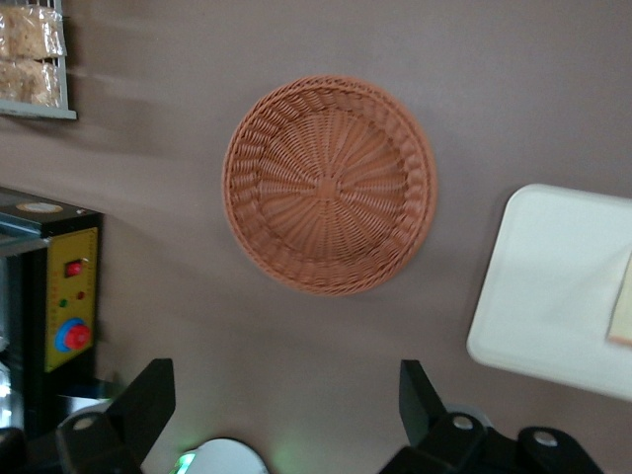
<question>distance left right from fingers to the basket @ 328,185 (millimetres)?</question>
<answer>Close to 28 mm right.</answer>
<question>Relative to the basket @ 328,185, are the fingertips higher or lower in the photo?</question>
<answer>In the photo, the fingertips appear lower than the basket @ 328,185.</answer>
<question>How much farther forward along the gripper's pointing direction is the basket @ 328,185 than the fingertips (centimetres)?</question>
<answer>Roughly 41 cm ahead of the tips.</answer>
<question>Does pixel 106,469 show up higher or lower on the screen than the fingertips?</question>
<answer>In the photo, pixel 106,469 appears lower than the fingertips.</answer>
